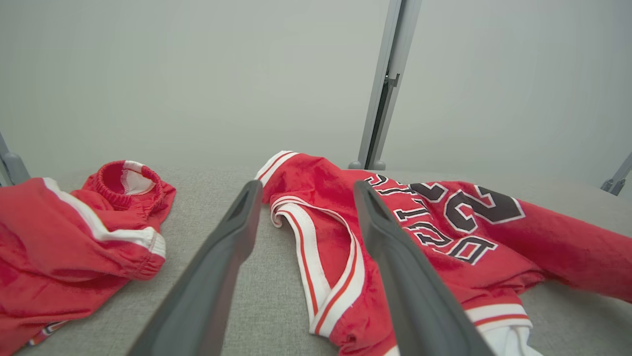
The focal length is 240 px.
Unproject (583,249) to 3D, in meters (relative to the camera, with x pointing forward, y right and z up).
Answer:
(0.189, 0.224, -0.063)

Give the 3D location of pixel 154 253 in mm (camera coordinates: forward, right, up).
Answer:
(182, -121, -61)

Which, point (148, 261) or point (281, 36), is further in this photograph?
point (281, 36)

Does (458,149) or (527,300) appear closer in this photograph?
(527,300)

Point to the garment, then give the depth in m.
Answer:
(335,237), 0.243 m

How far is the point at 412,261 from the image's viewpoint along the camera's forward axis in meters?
0.067

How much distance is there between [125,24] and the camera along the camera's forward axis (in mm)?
514

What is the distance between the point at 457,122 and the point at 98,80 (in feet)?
3.192

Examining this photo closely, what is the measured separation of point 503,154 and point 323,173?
817 mm

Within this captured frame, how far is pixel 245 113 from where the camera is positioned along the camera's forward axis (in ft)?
2.105

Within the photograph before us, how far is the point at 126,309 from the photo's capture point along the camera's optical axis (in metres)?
0.175

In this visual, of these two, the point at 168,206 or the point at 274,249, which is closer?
the point at 274,249

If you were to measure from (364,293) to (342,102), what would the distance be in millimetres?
555

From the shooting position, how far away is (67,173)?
1.154 feet

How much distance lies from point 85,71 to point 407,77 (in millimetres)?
799

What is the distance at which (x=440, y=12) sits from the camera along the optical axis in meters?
0.585

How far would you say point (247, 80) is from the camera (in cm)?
60.4

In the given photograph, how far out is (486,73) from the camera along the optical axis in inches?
26.22
